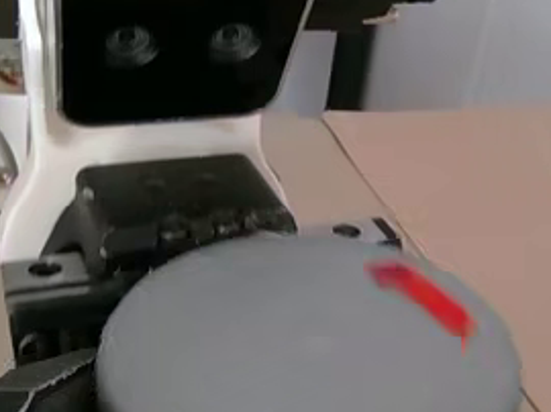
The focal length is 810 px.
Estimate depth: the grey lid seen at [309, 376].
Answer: About 8.5 cm.
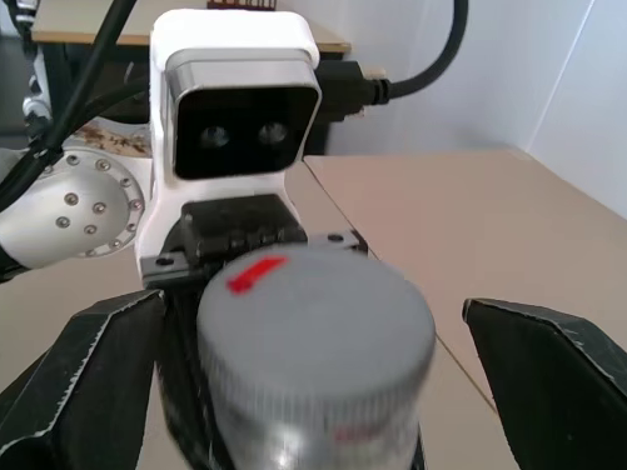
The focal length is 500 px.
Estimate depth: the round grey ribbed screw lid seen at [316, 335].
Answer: About 9.5 cm.
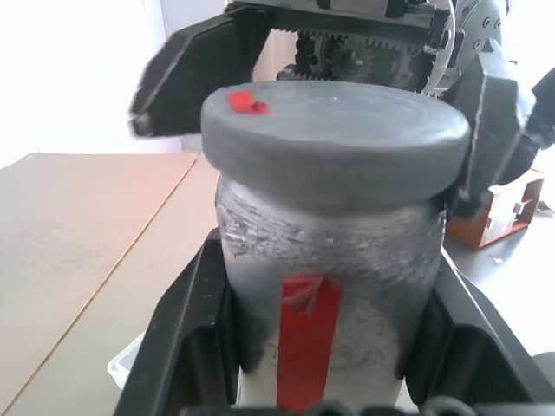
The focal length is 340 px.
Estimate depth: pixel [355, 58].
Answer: About 11.3 cm.
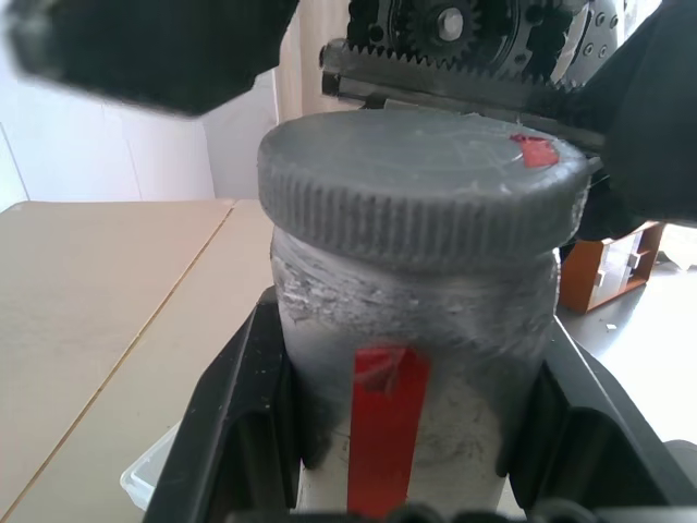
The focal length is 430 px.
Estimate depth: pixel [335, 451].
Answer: About 6.7 cm.
